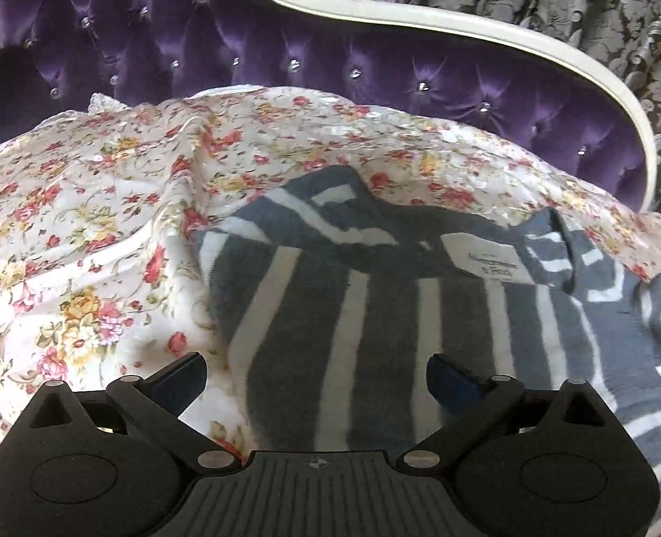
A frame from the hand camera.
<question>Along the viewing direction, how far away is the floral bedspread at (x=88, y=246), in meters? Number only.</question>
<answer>0.19</answer>
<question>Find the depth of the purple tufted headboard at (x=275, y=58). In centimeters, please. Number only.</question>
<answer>43</answer>
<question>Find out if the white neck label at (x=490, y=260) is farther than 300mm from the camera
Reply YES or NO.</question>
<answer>NO</answer>
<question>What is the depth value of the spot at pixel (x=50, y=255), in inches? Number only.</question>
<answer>7</answer>
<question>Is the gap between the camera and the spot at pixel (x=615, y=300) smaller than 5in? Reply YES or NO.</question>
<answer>NO</answer>
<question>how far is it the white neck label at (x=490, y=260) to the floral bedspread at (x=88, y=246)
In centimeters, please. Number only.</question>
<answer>27</answer>
